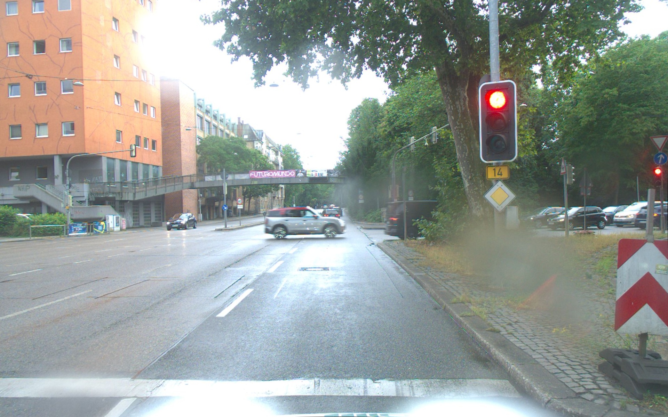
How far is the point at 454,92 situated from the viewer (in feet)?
75.0

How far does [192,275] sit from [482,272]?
265 inches

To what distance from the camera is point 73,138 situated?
182 feet

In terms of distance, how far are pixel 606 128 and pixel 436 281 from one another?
5276 cm

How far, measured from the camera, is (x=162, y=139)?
237ft

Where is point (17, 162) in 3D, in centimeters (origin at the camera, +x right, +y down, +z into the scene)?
(-3412, -429, 5952)

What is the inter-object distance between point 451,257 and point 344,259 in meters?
3.61

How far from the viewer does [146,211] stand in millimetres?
67705

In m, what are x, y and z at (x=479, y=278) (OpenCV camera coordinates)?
(2.79, 1.39, 11.16)

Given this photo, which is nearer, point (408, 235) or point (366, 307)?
point (366, 307)

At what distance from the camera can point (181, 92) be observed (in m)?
78.1

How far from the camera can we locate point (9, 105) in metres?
56.2

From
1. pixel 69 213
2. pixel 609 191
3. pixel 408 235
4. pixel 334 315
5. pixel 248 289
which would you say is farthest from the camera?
pixel 609 191

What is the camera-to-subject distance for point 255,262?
16755 mm

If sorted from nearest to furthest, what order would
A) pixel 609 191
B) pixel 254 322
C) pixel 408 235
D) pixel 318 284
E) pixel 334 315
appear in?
pixel 254 322 → pixel 334 315 → pixel 318 284 → pixel 408 235 → pixel 609 191

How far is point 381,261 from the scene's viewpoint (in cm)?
1615

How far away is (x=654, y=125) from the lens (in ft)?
173

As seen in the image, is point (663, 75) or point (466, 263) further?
point (663, 75)

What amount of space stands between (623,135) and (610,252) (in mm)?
42473

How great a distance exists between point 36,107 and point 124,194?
39.8ft

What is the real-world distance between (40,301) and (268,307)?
407 cm

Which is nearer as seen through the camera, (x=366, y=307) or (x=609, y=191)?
(x=366, y=307)

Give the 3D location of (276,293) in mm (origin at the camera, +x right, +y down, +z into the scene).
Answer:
(-1175, 1562, 10409)
